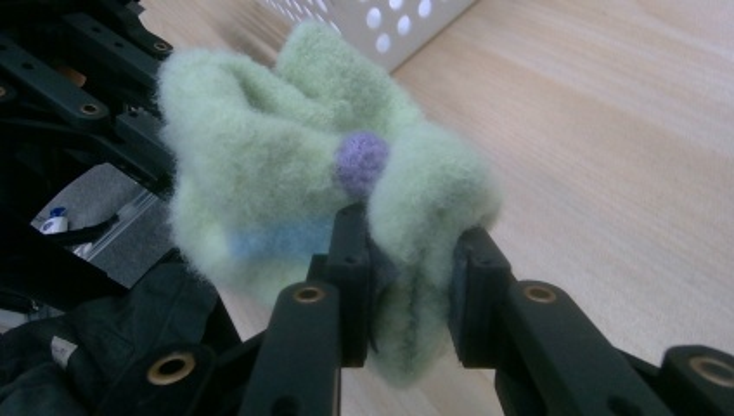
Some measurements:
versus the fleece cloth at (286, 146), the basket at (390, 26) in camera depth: farther
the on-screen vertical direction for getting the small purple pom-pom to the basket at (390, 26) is up
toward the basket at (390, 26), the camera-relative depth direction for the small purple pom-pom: farther
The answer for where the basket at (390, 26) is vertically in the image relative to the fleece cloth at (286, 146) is up.
